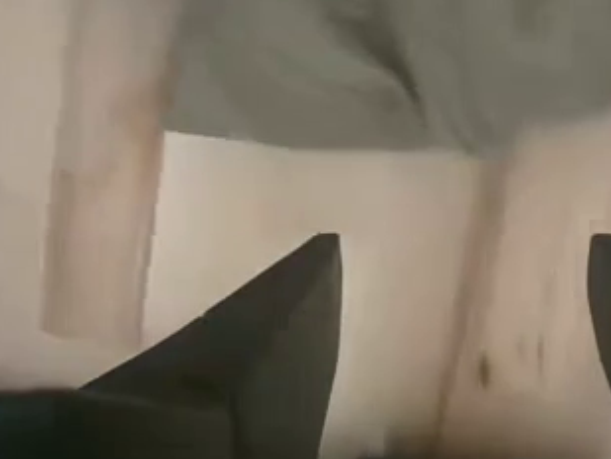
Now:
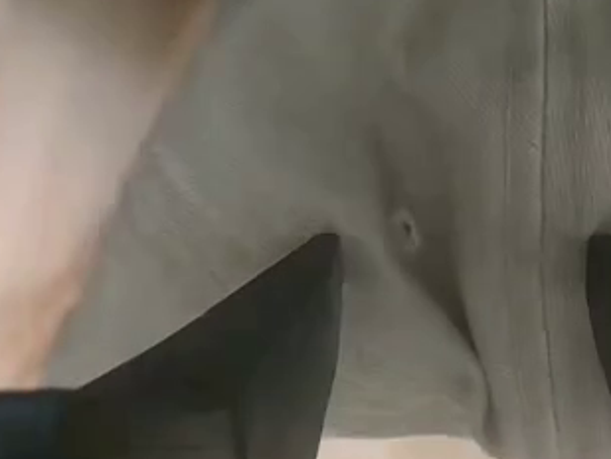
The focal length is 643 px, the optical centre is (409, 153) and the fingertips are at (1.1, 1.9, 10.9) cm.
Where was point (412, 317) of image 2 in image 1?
[357, 65]
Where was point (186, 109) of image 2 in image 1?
out of view
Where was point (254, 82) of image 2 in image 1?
out of view
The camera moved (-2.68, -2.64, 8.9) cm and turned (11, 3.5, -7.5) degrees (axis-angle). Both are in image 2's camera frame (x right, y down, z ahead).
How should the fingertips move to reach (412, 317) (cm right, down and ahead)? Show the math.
Match in image 1: (357, 65)
Lens distortion: small
With the camera's turn undone = (357, 65) rotated by (-11, -3.5, 7.5) degrees = (322, 180)
Shift in y = 180 - 317 = -137 px
Pixels from centre = 180 - 153 = 27 px
Depth = (focal length * move down - pixels from centre * move ahead) / shift = (643 * (-2.64) - 27 * 8.9) / (-137) = (-1697.52 - 240.3) / (-137) = -1937.82 / (-137) = 14.1 cm
Right of the camera = (x - centre x) * depth / focal length = (412 - 409) * 14.1 / 643 = 0.1 cm
Down from the camera = (y - centre y) * depth / focal length = (317 - 153) * 14.1 / 643 = 3.6 cm
Offset = (right, down, depth) - fingertips = (0.1, 3.6, 14.1) - (1.1, 1.9, 10.9) = (-1.0, 1.7, 3.2) cm
Between the fingers? no
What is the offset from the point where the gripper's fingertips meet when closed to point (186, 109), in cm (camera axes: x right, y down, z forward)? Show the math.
Match in image 1: out of view, so can't triangulate
Estimated depth ≈ 15.7 cm
Right of the camera = (x - centre x) * depth / focal length = (186 - 409) * 15.7 / 643 = -5.4 cm
Down from the camera = (y - centre y) * depth / focal length = (109 - 153) * 15.7 / 643 = -1.1 cm
Offset = (right, down, depth) - fingertips = (-5.4, -1.1, 15.7) - (1.1, 1.9, 10.9) = (-6.5, -3.0, 4.8) cm
Between the fingers? no
